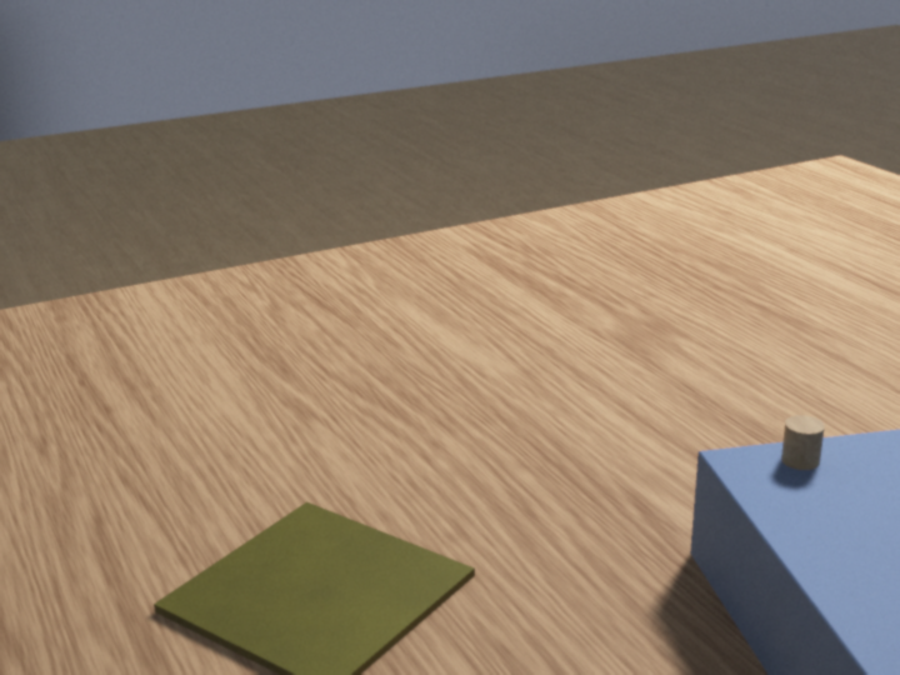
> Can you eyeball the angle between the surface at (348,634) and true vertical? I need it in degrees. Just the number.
90
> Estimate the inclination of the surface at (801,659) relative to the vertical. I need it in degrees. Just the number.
0
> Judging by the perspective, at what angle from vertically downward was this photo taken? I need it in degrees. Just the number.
66
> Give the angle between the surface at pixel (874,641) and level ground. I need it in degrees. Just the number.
0
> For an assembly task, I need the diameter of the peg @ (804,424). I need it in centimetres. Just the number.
1.3
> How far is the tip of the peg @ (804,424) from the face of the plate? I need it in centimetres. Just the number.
1.4
